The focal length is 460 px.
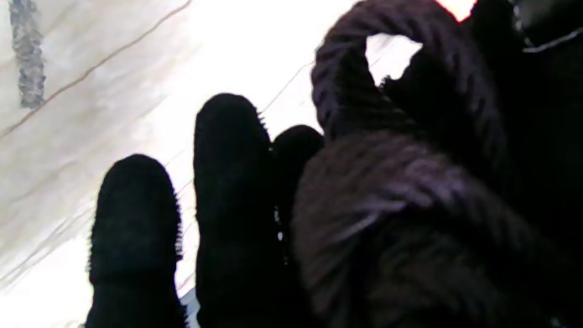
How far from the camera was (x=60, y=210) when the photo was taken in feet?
0.755

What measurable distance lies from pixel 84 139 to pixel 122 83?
1.18 inches

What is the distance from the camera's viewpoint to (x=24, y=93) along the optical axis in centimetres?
17.3

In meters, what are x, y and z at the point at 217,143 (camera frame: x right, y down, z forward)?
(-0.017, -0.005, 0.110)

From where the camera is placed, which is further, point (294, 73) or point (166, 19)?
point (294, 73)

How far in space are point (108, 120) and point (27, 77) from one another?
0.151 feet

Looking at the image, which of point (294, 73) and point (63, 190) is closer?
point (63, 190)

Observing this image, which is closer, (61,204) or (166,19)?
(166,19)

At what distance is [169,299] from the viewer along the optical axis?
106 millimetres

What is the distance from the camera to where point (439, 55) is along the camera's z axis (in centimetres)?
7.9

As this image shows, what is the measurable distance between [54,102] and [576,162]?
179 millimetres

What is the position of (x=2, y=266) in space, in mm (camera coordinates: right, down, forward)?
(-130, 47, 226)

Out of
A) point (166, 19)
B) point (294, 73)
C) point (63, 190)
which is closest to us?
point (166, 19)

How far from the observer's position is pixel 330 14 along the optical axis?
0.295 metres

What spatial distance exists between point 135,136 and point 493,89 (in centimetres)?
19.1

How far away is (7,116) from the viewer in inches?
6.87

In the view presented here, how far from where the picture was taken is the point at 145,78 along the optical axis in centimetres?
21.2

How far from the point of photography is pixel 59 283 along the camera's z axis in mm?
272

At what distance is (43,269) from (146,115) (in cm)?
10.0

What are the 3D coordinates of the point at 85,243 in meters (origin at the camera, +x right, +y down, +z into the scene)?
(-0.110, 0.043, 0.265)

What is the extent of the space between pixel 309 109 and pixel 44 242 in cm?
20.8

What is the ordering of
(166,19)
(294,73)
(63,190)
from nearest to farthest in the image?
(166,19) < (63,190) < (294,73)

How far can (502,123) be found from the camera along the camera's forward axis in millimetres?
75
